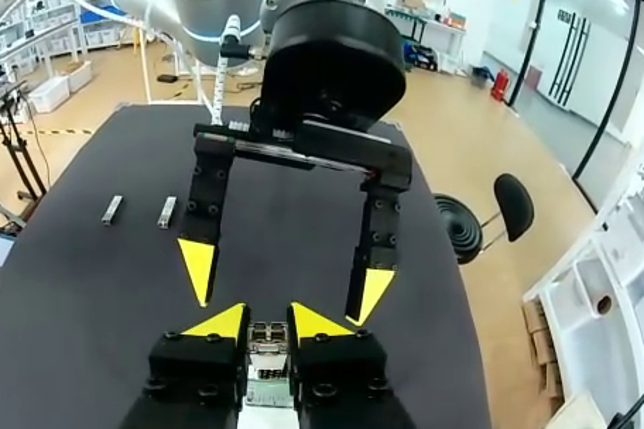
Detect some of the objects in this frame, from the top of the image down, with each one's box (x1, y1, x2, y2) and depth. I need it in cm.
white plastic bin: [68, 61, 93, 93]; 252.3 cm
red fire extinguisher: [490, 69, 510, 102]; 300.7 cm
white plastic bin: [30, 76, 71, 114]; 215.1 cm
black round stool: [434, 193, 483, 265]; 95.4 cm

